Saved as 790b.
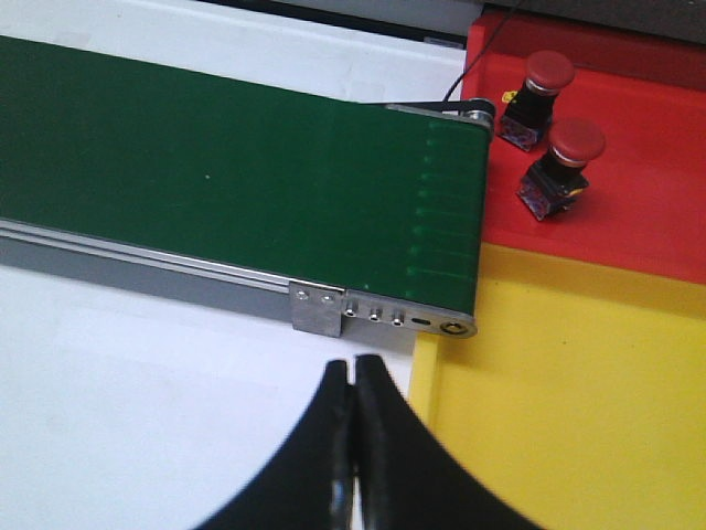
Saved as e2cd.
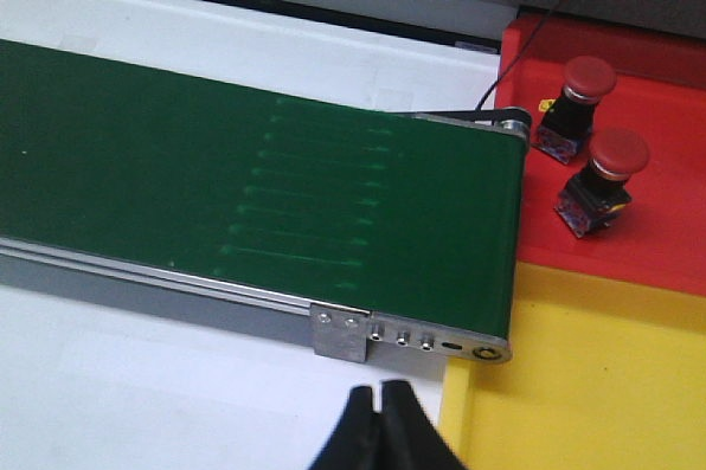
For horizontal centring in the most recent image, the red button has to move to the left.
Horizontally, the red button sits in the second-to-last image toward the right.
